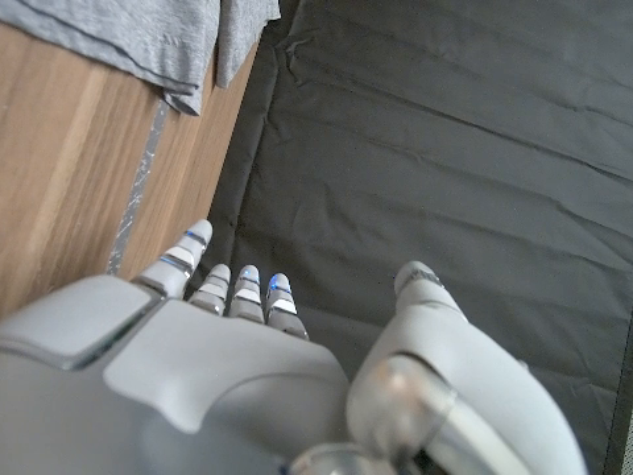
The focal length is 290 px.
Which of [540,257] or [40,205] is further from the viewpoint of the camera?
[540,257]

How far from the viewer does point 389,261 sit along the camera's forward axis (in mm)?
529

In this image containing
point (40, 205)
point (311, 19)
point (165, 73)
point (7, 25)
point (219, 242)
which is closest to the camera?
point (7, 25)

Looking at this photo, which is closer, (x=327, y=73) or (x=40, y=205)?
(x=40, y=205)

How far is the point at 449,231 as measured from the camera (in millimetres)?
559

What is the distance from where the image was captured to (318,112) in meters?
0.55

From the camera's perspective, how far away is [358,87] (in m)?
0.57

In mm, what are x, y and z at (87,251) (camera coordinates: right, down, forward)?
(-144, 8, 165)

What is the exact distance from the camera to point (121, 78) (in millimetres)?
160

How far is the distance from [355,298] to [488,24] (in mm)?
564

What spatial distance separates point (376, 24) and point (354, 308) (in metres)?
0.50

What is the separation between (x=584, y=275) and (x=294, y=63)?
0.64 m

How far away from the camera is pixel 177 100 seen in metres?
0.24

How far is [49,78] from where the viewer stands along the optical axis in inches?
4.32

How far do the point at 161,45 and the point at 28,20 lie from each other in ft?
0.33

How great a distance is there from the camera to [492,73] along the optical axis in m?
0.62

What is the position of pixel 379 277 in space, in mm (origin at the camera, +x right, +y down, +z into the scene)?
(103, 65, 522)

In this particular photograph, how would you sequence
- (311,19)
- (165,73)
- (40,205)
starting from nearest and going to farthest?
(40,205) < (165,73) < (311,19)

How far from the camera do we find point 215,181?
19.32 inches

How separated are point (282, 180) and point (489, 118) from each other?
0.41 meters

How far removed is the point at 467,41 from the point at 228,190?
20.99 inches

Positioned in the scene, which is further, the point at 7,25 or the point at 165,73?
the point at 165,73

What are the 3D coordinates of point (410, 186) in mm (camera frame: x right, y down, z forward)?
(164, -84, 555)
